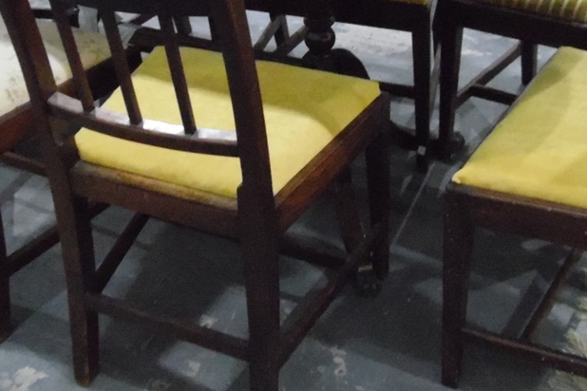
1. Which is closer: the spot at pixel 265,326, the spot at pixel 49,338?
the spot at pixel 265,326
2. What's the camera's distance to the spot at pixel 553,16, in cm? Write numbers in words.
one hundred ninety-six centimetres
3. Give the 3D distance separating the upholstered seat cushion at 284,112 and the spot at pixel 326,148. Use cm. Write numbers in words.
nine centimetres
